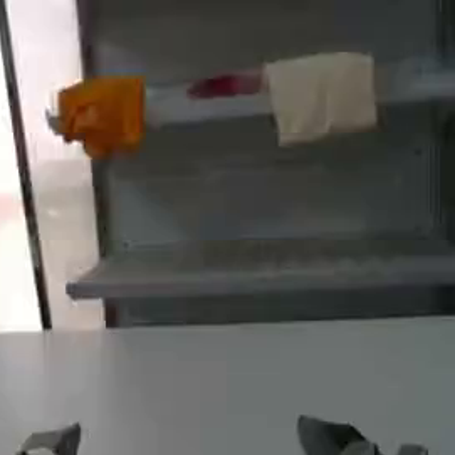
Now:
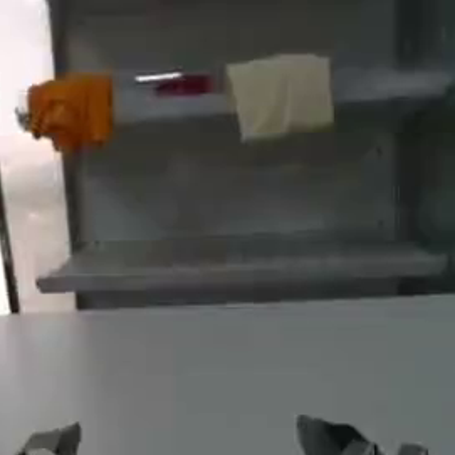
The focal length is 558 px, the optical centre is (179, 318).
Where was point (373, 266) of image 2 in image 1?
[417, 273]
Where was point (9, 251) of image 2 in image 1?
[39, 254]
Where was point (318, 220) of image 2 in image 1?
[354, 223]
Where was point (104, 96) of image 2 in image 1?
[136, 99]
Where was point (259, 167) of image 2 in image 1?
[294, 168]
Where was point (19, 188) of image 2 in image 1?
[49, 191]
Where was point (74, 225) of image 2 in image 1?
[103, 228]
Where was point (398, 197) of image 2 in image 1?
[440, 199]
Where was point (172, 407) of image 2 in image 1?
[235, 448]
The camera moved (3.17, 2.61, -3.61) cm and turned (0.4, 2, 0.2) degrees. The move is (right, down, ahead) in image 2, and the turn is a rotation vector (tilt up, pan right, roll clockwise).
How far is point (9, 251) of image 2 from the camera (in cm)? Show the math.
In image 1: (39, 254)
Lens distortion: small
With the camera's turn undone = (39, 254) rotated by (-0.4, -2, -0.2) degrees = (18, 258)
Shift in x = 18 − 9 = 9 px, too small to triangulate
Estimated depth ≈ 116.9 cm
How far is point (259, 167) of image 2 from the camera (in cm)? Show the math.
In image 1: (294, 168)
Lens distortion: small
With the camera's turn undone = (294, 168) rotated by (-0.4, -2, -0.2) degrees = (273, 173)
Shift in x = 273 − 259 = 14 px
Pixels from centre = 273 − 179 = 94 px
Depth = (focal length × move right − pixels from centre × move ahead) / shift = (558 × 3.17 − 94 × (-3.61)) / 14 = (1768.86 − (-339.34)) / 14 = 2108.2 / 14 = 150.6 cm
